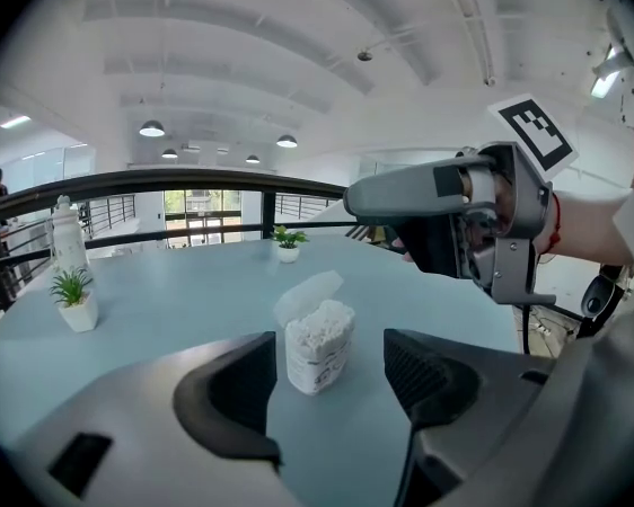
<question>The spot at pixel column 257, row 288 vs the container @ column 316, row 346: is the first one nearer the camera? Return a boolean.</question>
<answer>false</answer>
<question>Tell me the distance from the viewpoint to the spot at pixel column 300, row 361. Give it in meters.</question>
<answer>about 0.125 meters</answer>
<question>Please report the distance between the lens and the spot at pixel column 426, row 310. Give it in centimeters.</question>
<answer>about 28.0 centimeters</answer>
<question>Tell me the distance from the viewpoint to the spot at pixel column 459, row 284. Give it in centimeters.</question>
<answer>about 39.3 centimeters</answer>
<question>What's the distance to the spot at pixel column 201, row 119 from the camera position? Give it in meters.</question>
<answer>about 3.757 meters</answer>
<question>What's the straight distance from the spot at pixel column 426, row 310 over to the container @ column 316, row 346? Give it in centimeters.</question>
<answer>about 26.5 centimeters</answer>
